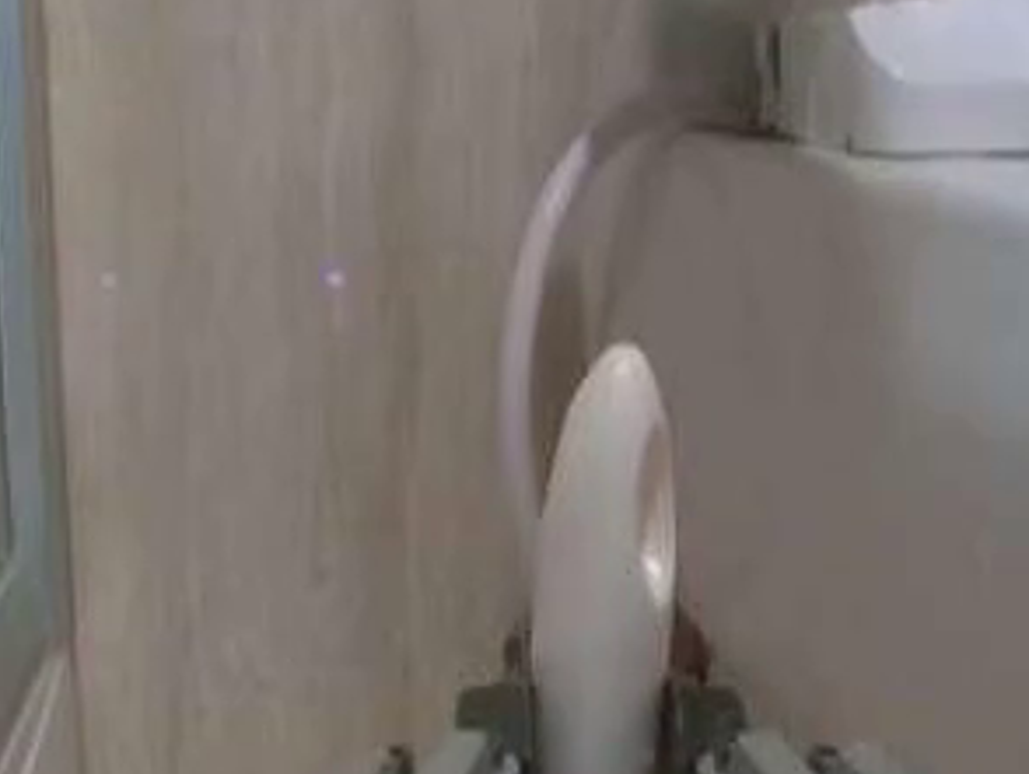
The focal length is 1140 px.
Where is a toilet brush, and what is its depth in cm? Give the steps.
Location: (610, 583)
Opposite edges: (533, 598), (673, 598)
Size in the image = 673 - 533 = 140 px
Physical size ~ 2.5 cm
Distance from the camera = focal length * physical size / size in the image = 1140 * 2.5 / 140 = 20.4 cm
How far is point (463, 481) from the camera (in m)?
0.79
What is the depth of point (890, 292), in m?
0.36
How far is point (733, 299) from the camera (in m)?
0.45
